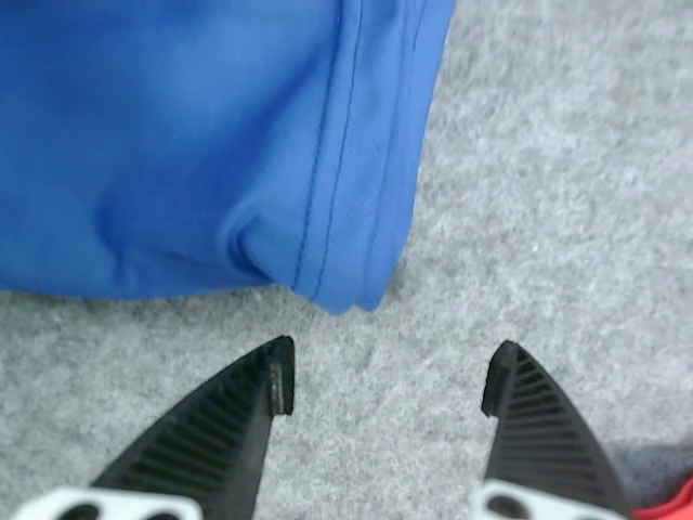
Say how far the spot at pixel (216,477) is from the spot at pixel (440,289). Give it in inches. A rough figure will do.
4 in.

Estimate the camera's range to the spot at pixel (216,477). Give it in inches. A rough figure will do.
3 in.

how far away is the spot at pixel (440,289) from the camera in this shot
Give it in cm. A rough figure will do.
16 cm.

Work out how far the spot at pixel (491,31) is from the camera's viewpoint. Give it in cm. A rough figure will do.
15 cm.

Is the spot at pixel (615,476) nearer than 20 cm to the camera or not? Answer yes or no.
Yes.

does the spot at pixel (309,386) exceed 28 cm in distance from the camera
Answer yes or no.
No.

